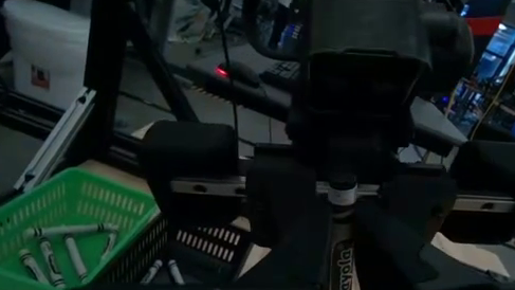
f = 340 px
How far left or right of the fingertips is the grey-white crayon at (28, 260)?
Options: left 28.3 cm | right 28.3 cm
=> left 28.3 cm
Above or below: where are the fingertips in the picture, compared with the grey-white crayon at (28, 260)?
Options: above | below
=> above
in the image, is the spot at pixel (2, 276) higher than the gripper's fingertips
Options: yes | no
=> no
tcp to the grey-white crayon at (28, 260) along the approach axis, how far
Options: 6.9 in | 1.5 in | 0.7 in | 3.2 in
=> 6.9 in
